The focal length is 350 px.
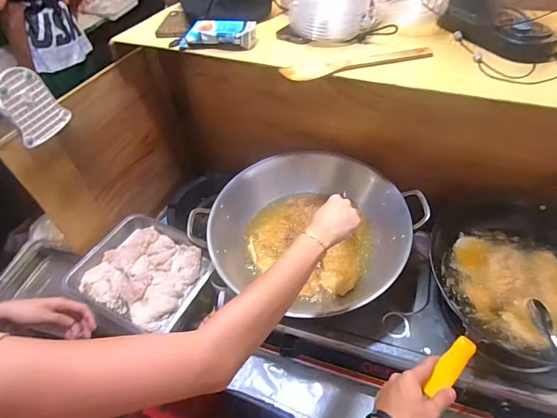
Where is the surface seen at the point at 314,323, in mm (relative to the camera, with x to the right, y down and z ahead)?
(74, 236, 745)

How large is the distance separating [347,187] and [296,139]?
0.970 ft

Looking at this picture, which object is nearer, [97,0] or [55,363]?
[55,363]

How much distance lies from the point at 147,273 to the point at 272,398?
0.396m

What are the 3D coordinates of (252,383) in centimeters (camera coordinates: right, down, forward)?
(-5.6, 38.2, 80.1)

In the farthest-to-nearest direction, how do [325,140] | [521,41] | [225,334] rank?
[325,140] > [521,41] > [225,334]

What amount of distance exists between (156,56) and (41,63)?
94.6 cm

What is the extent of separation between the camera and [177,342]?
15.04 inches

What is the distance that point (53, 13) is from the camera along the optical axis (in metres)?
1.446

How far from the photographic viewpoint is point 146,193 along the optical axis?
1053 millimetres

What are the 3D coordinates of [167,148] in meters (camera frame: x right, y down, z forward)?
(-0.325, -0.179, 1.044)

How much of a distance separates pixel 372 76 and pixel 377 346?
1.717ft

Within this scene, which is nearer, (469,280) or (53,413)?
(53,413)

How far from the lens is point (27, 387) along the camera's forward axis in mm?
316

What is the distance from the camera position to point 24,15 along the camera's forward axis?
4.432ft

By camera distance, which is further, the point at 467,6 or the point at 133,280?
the point at 133,280

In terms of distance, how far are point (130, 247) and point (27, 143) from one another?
34.6cm

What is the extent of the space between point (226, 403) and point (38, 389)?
39.39 inches

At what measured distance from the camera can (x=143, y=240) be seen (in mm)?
931

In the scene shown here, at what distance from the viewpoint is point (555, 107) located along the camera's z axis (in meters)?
0.523

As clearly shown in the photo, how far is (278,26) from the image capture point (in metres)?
0.757

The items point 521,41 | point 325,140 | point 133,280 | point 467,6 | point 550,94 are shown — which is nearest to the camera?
point 550,94

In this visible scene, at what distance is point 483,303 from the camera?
701 millimetres
